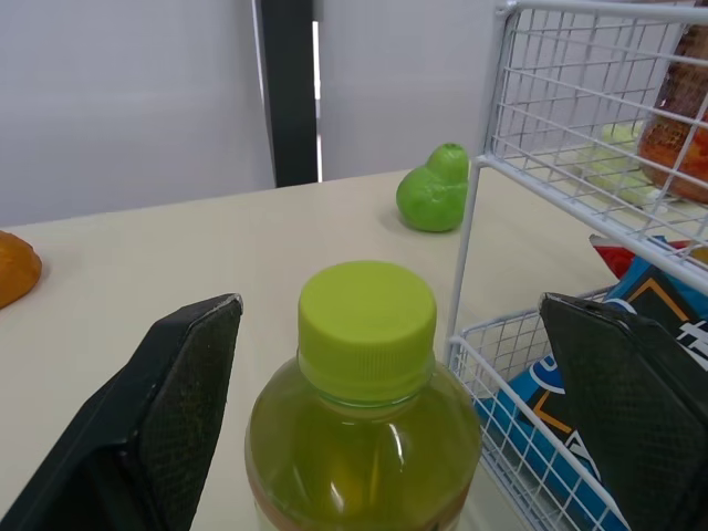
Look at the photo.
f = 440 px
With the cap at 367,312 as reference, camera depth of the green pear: farther.
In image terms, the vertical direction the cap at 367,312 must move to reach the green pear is up.
